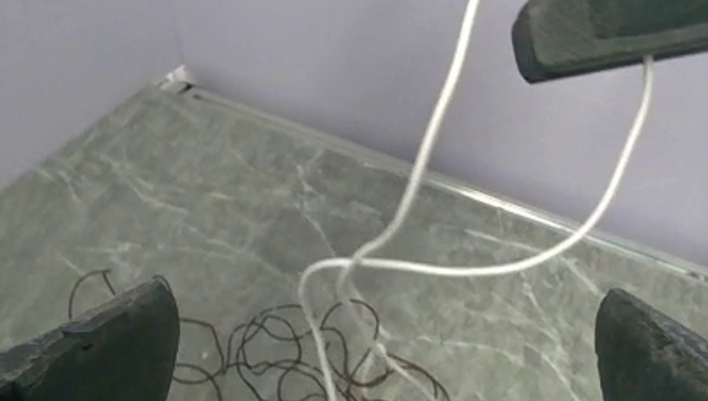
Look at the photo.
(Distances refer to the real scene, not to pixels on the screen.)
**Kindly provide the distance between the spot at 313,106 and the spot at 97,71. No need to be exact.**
22 centimetres

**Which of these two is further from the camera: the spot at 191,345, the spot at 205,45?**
The spot at 205,45

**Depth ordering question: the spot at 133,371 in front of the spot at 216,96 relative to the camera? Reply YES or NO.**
YES

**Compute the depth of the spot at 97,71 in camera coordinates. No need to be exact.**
78 centimetres

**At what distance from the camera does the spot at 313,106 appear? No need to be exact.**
83 centimetres

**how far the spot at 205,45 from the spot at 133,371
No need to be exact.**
77 centimetres

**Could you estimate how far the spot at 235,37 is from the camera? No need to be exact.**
83 centimetres

